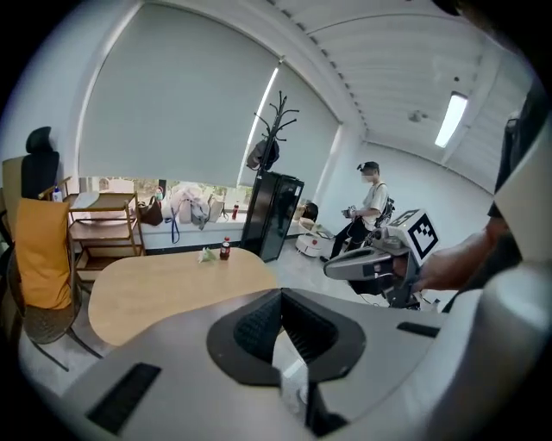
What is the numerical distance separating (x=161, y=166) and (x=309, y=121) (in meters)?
2.03

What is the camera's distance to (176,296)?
1.466 ft

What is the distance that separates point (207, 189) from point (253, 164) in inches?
31.75

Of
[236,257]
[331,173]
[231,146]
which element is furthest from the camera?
[331,173]

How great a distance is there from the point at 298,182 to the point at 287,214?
0.37 m

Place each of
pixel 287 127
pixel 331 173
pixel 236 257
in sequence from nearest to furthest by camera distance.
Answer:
pixel 236 257 < pixel 287 127 < pixel 331 173

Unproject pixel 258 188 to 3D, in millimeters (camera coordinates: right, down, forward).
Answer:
(-175, -306, 1160)

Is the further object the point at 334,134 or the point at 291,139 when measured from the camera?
the point at 334,134

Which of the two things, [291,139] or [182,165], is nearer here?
[182,165]

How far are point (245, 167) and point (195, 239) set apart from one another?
1024 millimetres

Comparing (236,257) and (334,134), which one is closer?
(236,257)

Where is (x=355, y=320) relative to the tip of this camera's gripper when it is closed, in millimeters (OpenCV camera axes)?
(34, 1, -56)

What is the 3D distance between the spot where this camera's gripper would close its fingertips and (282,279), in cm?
143.9

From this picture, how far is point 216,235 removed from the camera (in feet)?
4.66

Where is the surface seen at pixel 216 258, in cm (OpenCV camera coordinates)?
(-38.8, 23.9, 77.4)

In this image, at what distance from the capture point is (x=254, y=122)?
1300mm

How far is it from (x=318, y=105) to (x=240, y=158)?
5.242 feet

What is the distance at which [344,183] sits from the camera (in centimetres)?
282.3

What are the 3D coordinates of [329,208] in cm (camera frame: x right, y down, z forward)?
(118.9, -29.0, 282.5)

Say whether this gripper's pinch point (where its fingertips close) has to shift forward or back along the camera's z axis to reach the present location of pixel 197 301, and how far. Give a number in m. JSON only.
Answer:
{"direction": "forward", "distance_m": 0.366}

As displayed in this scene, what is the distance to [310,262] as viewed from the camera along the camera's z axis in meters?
1.90

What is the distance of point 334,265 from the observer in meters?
0.19

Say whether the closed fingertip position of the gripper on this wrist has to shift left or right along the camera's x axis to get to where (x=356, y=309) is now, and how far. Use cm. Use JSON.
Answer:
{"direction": "right", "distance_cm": 4.0}

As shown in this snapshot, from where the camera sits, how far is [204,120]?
3.248 feet

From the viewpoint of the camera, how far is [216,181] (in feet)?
4.50

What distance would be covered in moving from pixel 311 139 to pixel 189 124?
175.2 cm

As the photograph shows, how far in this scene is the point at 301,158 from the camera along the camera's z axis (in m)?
1.95
